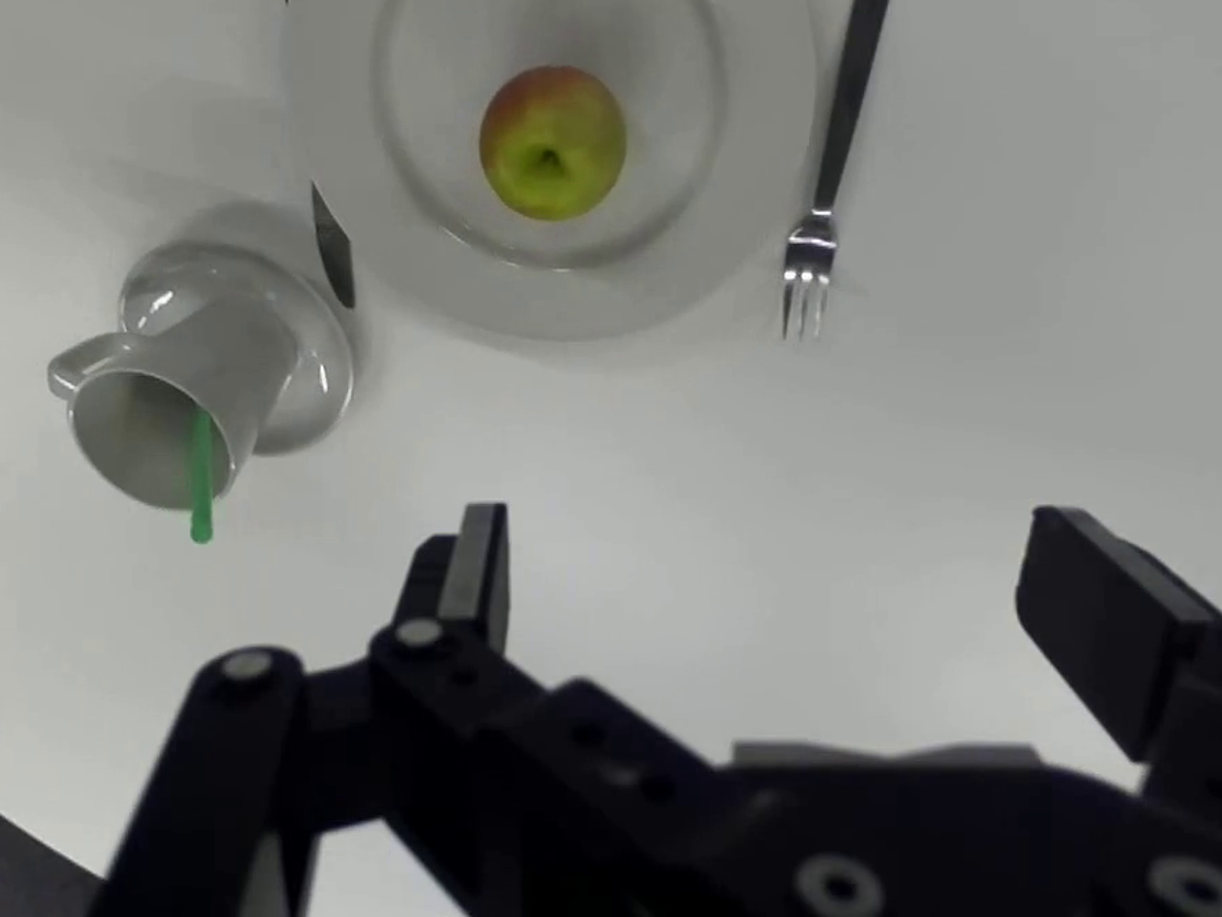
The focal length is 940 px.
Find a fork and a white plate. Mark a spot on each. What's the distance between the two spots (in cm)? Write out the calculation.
Fork: at (812, 244), depth: about 49.1 cm
White plate: at (432, 10), depth: about 45.9 cm
Offset in the image plane: about 22.1 cm
Depth offset = 49.1 - 45.9 = 3.2 cm
Distance = sqrt(offset in the image plane^2 + depth offset^2) = sqrt(22.1^2 + 3.2^2) = 22.3 cm
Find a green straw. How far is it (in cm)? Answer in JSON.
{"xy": [200, 426], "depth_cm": 45.7}
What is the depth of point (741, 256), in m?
0.488
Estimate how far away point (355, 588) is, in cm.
66.7
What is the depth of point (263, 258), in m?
0.540
